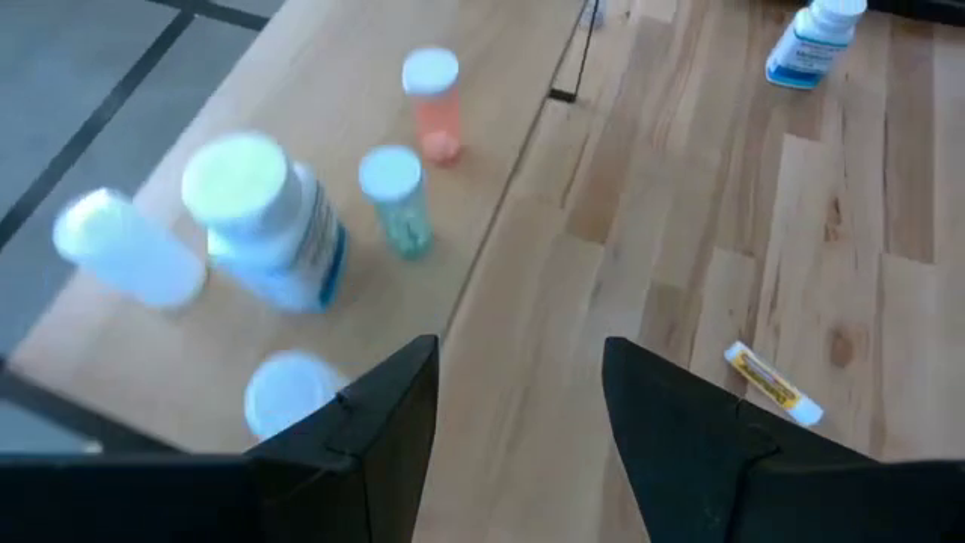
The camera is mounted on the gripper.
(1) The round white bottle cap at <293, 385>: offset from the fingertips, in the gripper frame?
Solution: Left: 0.077 m, down: 0.038 m and forward: 0.049 m.
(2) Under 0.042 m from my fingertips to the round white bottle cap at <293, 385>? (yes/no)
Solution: No.
